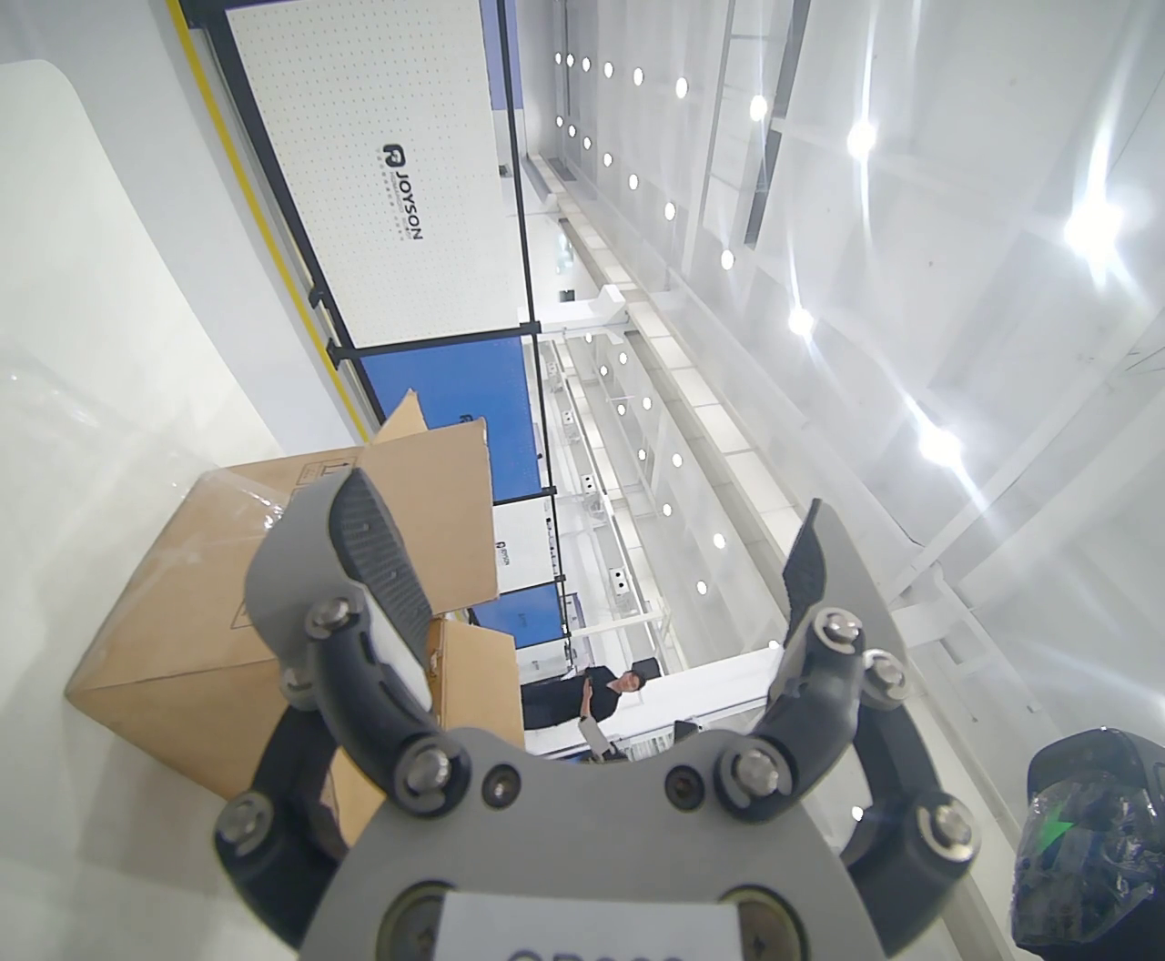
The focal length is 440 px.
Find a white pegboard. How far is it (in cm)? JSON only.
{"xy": [346, 78], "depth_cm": 162.2}
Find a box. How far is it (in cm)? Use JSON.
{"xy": [179, 675], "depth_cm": 24.9}
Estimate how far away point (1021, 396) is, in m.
2.349
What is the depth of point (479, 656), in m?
0.619
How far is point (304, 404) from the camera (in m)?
2.013
